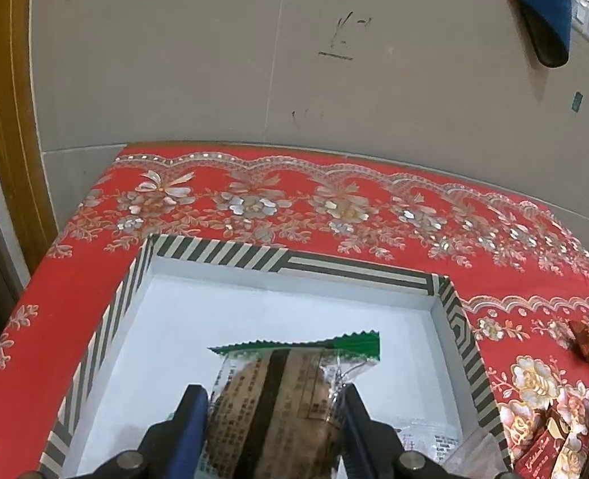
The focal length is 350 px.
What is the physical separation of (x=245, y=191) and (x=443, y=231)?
0.238 m

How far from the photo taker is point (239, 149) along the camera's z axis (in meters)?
0.487

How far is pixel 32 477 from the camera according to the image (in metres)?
0.050

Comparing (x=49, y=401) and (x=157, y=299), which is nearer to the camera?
(x=49, y=401)

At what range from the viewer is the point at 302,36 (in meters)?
0.446

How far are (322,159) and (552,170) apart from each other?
56.9cm

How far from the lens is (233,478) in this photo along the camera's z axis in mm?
81

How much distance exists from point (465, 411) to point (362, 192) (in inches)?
11.94

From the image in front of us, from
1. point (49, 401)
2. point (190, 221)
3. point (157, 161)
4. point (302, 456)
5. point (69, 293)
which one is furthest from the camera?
point (157, 161)

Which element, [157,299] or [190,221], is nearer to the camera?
[157,299]

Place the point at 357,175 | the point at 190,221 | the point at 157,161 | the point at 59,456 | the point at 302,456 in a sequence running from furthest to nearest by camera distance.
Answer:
1. the point at 357,175
2. the point at 157,161
3. the point at 190,221
4. the point at 59,456
5. the point at 302,456

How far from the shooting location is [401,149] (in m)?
0.571

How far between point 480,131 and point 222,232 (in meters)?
0.526

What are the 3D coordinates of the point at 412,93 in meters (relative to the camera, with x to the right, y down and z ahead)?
(0.194, -0.245, 0.515)

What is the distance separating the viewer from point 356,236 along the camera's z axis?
343 mm

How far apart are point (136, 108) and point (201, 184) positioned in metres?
0.206

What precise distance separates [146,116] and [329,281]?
0.397 m

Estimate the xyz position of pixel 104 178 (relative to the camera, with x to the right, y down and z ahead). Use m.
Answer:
(-0.225, -0.083, 0.372)

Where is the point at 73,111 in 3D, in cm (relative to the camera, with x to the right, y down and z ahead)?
(-33.0, -21.5, 43.4)

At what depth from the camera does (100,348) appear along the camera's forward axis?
6.29 inches

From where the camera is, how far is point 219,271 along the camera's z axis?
0.805 feet

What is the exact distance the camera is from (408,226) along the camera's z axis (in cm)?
38.6
